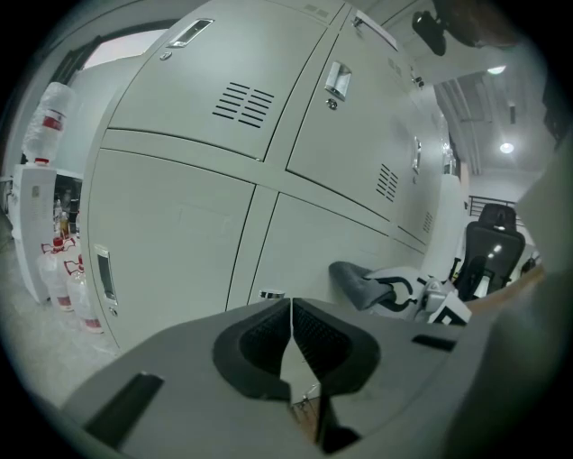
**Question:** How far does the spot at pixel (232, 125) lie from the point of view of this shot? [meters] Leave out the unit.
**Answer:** 0.139

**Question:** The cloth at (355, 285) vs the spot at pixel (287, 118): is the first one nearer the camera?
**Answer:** no

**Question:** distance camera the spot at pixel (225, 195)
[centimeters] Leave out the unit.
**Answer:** 15.5

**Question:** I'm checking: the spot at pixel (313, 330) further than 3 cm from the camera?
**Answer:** yes

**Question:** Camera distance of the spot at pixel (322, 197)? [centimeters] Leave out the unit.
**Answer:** 19.4

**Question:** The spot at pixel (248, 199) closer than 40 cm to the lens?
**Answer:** yes

